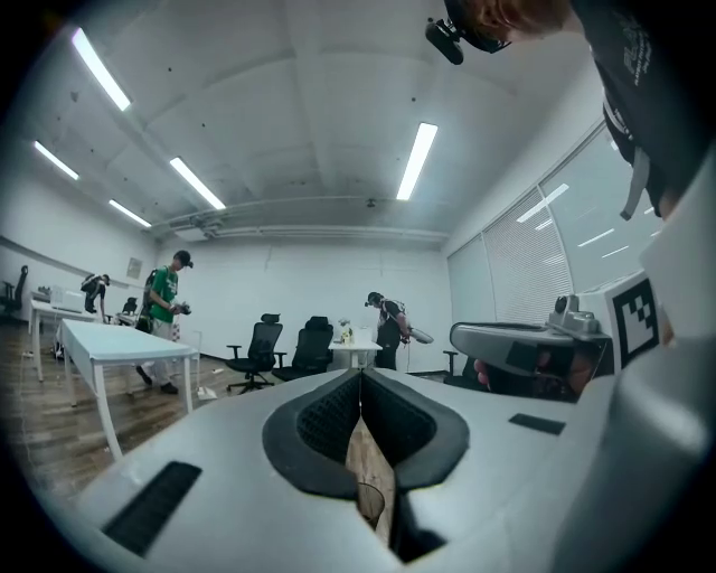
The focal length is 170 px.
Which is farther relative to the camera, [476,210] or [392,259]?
[392,259]

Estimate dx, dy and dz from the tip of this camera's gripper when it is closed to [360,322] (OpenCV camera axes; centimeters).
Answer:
(3.3, 65.8, 297.7)

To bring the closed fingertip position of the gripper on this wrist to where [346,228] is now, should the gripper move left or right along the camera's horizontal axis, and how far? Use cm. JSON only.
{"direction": "left", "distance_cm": 23.0}

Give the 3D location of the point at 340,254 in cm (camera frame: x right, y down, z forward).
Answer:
(-37.0, -62.4, 342.4)

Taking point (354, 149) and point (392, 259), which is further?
point (392, 259)

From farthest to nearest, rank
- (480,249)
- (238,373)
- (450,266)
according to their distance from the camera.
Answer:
(450,266)
(238,373)
(480,249)

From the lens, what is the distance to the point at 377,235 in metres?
3.068

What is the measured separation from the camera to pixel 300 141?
2136mm

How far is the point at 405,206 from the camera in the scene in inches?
129.21

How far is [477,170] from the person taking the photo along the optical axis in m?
2.128

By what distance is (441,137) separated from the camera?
1870mm

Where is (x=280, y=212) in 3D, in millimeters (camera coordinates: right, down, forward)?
(-1783, -1660, 3464)

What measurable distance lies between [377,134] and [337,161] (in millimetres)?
841

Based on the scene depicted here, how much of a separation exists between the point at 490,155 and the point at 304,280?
3991 mm

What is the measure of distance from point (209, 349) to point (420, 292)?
4681 millimetres

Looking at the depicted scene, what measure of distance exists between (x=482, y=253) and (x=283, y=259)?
365.0cm

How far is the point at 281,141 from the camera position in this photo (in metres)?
2.079

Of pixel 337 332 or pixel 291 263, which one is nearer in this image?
pixel 337 332

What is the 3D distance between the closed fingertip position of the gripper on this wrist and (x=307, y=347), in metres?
2.315

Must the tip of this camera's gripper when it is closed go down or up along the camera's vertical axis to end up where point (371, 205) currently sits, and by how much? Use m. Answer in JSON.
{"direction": "up", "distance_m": 1.289}

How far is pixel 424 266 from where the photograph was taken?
10.957ft

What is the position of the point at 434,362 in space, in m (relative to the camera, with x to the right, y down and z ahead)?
(1.450, 1.478, 2.893)

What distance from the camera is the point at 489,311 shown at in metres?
1.962

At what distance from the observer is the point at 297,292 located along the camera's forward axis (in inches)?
127.12

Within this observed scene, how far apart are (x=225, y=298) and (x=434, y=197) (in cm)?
491.8

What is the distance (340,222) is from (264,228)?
1596mm

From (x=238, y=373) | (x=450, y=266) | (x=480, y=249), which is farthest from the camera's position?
(x=450, y=266)
